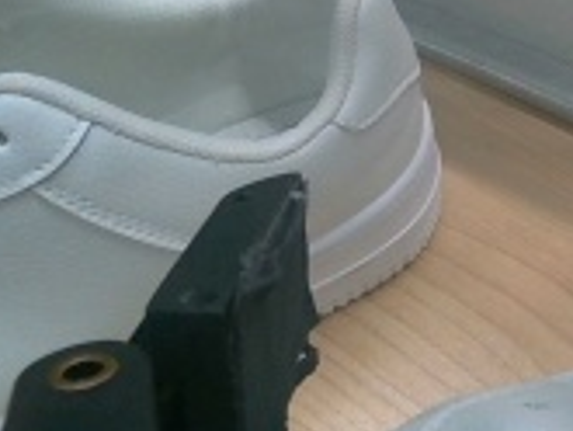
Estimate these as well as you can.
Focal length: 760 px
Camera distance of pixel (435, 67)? approximately 31.0 centimetres
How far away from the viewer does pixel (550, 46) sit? approximately 30.3 centimetres
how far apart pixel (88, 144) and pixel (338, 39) approximately 6.6 centimetres
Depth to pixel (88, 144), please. approximately 17.8 centimetres
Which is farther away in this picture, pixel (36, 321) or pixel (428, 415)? pixel (36, 321)
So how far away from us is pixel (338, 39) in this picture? approximately 19.4 centimetres
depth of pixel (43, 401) approximately 6.8 centimetres
